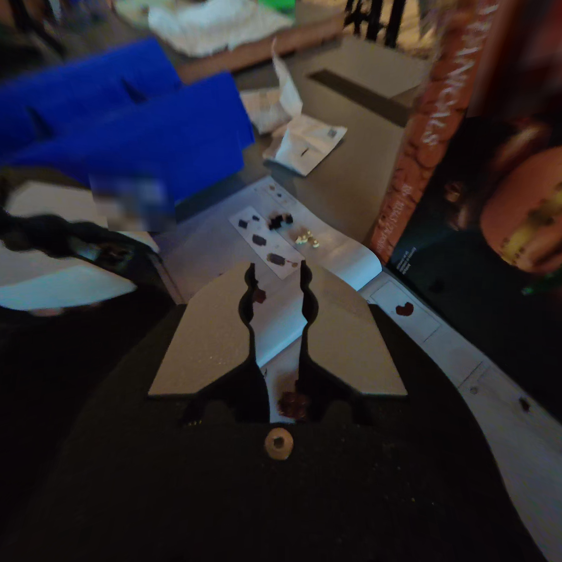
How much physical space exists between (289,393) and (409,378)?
4.87 inches

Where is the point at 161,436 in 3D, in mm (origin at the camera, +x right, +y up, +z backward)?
(-26, -33, -50)

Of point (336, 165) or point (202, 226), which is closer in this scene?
point (202, 226)

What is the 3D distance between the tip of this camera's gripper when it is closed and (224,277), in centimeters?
4.3

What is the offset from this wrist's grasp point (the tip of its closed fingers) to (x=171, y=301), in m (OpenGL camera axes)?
(-0.104, -0.030, -0.083)

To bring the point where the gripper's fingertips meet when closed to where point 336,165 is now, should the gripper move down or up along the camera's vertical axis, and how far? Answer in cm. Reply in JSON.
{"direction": "up", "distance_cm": 14.3}

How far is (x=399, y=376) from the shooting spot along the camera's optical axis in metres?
0.067

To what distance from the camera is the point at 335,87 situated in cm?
42.0

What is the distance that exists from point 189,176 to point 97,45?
588 millimetres

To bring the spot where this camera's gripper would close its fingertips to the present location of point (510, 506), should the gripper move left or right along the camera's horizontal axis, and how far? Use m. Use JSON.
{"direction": "right", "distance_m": 0.044}

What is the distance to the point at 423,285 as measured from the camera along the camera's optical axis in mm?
197

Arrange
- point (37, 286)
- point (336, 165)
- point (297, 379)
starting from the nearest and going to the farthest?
point (37, 286)
point (297, 379)
point (336, 165)

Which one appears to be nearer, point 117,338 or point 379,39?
point 117,338

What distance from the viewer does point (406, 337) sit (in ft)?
0.260

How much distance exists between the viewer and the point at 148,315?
8.30 inches

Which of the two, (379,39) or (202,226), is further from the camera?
(379,39)

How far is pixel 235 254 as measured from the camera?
25.1 centimetres

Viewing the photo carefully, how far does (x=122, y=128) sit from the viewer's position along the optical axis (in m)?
0.204

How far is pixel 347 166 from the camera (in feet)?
1.018

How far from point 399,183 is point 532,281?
0.095 meters

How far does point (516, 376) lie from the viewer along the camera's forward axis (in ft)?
0.546

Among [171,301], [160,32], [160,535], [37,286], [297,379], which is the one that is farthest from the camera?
[160,32]

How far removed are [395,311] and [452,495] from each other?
17.6 centimetres

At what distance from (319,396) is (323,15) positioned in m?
0.758

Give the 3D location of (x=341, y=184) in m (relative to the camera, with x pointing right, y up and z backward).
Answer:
(0.075, 0.120, -0.294)

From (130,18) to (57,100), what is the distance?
0.558m

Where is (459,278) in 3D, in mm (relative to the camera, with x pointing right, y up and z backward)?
(124, 2, -164)
